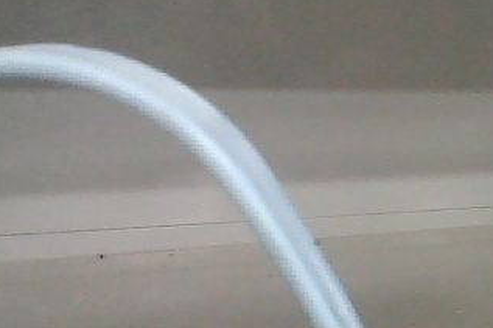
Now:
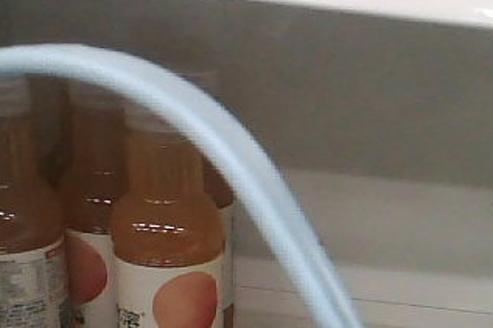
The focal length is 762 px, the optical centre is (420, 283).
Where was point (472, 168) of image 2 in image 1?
hidden
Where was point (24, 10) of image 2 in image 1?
out of view
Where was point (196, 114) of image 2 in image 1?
moved
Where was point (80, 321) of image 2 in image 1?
out of view
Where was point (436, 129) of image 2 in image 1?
[24, 28]
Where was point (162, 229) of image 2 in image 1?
out of view
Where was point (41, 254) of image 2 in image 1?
out of view
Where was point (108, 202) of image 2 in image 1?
out of view
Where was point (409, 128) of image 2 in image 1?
out of view
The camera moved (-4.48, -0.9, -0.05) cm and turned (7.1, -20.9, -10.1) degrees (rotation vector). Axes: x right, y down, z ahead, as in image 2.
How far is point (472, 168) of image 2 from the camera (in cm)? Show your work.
Same point in image 1: hidden, so can't triangulate
Estimated depth ≈ 58.6 cm
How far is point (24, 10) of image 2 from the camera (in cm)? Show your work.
Same point in image 1: out of view, so can't triangulate
Estimated depth ≈ 52.8 cm
